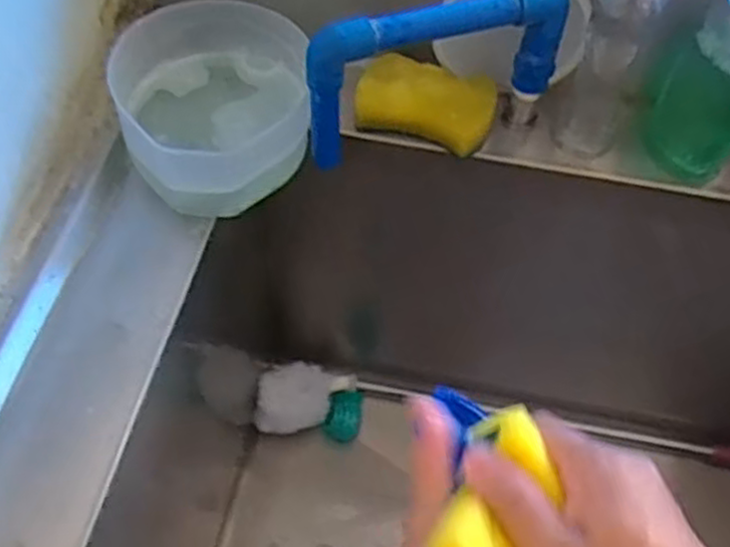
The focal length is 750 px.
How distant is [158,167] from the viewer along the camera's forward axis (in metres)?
0.484

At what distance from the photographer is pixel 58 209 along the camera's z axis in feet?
1.645

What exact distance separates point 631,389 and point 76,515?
723 millimetres

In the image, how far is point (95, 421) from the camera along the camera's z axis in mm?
426

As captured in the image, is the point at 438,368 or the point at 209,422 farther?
the point at 438,368

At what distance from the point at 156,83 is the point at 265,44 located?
86 millimetres

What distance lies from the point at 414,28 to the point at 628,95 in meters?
0.236

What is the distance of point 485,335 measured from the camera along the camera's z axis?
961 mm

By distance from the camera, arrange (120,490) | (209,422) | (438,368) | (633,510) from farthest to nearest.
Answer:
1. (438,368)
2. (209,422)
3. (120,490)
4. (633,510)

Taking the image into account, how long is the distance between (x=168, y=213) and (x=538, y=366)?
58.9 cm

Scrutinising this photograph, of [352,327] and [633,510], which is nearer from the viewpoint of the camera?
[633,510]

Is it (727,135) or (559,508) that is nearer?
(559,508)

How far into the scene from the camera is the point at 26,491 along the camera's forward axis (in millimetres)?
405

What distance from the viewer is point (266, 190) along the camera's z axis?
20.94 inches

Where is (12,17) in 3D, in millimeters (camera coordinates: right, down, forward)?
(-214, -155, 448)

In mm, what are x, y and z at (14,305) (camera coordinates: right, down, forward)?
(-217, 20, 458)

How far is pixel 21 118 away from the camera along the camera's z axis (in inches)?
18.45

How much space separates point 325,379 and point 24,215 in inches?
15.88

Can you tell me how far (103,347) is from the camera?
456 millimetres

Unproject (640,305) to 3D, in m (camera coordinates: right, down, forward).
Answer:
(0.326, 0.038, 0.913)

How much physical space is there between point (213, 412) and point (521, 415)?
528 mm

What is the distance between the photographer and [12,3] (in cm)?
44.8

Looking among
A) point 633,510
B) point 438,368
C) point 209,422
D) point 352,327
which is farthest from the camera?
point 438,368
